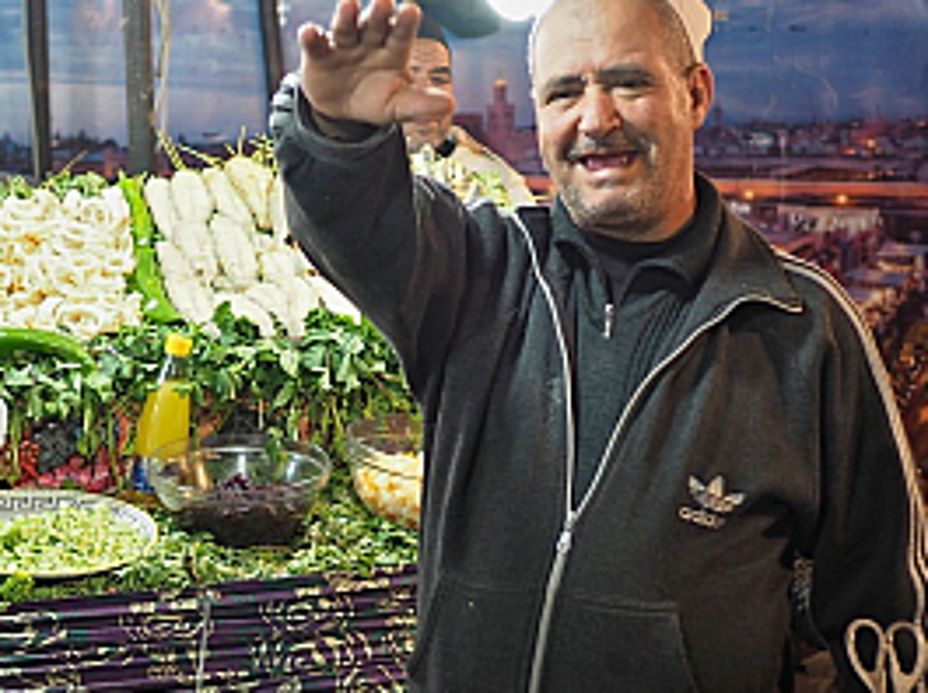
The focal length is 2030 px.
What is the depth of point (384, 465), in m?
4.664
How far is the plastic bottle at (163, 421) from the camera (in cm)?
468.8
